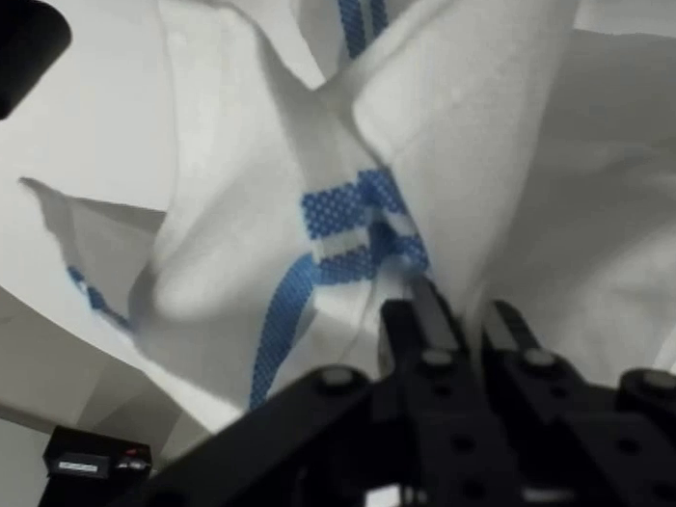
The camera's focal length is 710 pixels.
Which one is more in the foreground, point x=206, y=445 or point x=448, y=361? Point x=206, y=445
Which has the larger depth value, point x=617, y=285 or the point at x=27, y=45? The point at x=27, y=45
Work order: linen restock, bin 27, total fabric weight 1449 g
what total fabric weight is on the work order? The total fabric weight listed is 1449 g.
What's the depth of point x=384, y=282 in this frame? 171 mm
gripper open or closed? Looks closed, on the cloth
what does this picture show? A wrist-camera view of a black robot gripper at a crumpled white cloth with blue stripes.
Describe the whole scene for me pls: A black gripper at the bottom of the frame is at a white cloth with blue woven stripes, which is bunched up and draped over a pale surface. A dark rounded object pokes in at the top left, and a small black box-like item with a light label sits at the bottom left.
